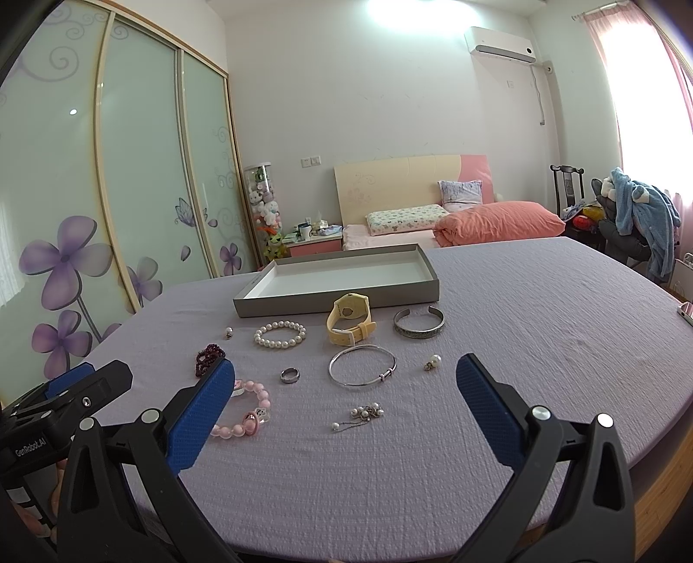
(1) Determine whether point (280, 137) or the patterned cuff near (418, 323) is closer to the camera. Reply in plain English.
Solution: The patterned cuff near (418, 323) sits closer.
(2) Can you measure the empty grey tray near (303, 303) to point (228, 296) in cm? Round it. Reply in plain English.
Solution: approx 22 centimetres
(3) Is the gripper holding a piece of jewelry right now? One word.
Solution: No
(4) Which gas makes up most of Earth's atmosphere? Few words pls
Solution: Nitrogen
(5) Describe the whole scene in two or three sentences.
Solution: A two-jawed gripper with blue pads is over a table with a greyish-purple cloth, where bracelets, a ring, a yellow watch and other small jewelry are spread out in front of a shallow tray. Behind it is a bedroom with a bed, pink bedding and a wall-mounted air conditioner. Sliding doors with purple flower designs are on the left, and a bright window with pink curtains is on the right.
(6) how much further back is point (467, 223) compared to the yellow watch near (349, 318)
(in cm) Round it. Reply in plain English.
Solution: Looks like 85 centimetres.
